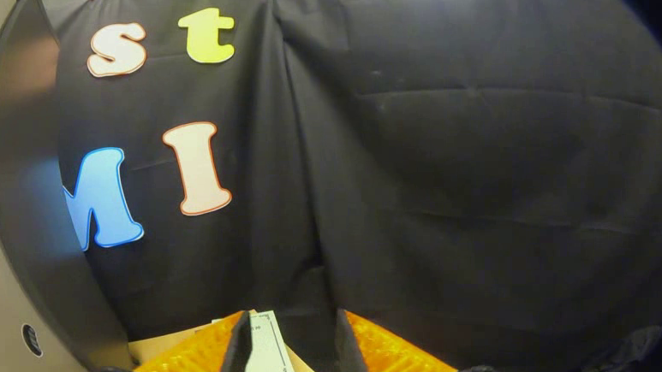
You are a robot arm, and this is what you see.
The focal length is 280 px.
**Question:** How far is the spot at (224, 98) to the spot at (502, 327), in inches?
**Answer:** 46.9 in

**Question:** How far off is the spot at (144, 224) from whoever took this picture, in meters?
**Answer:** 0.644 m

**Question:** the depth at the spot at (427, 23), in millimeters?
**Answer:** 608 mm

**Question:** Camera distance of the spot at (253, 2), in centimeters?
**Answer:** 85.4 cm

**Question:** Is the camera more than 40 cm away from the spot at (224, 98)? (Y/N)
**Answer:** Y

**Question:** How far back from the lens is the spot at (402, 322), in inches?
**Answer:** 30.7 in

